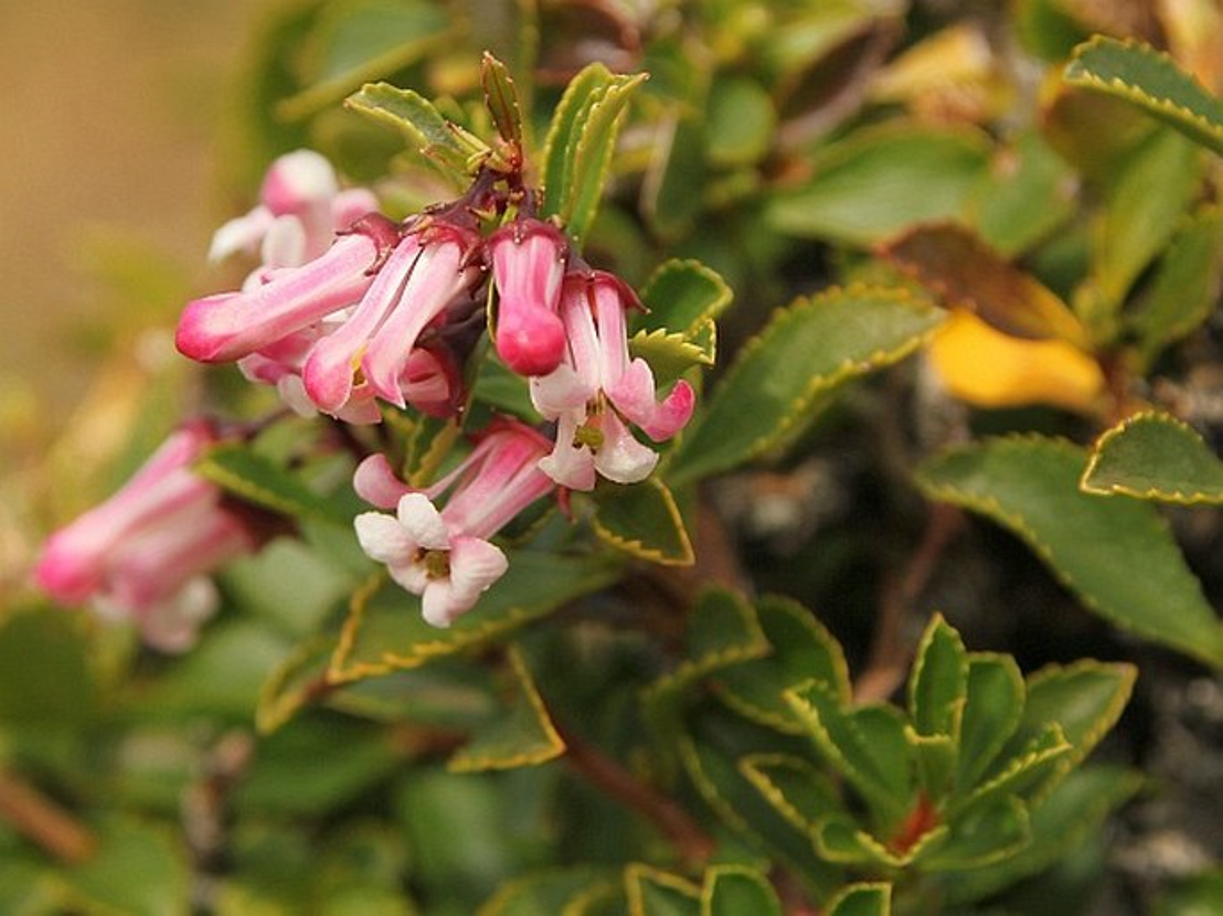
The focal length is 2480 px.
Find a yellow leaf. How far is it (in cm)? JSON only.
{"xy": [1013, 368], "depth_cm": 24.5}
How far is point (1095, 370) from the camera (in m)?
0.245
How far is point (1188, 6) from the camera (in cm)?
28.1
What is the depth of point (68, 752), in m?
0.276
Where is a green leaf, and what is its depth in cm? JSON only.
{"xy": [493, 618], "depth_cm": 21.6}
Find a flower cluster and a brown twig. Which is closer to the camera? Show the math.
Flower cluster: pixel (416, 356), depth ≈ 19.6 cm
Brown twig: pixel (902, 606), depth ≈ 25.3 cm
Depths: 19.6 < 25.3
Closer to the camera: flower cluster
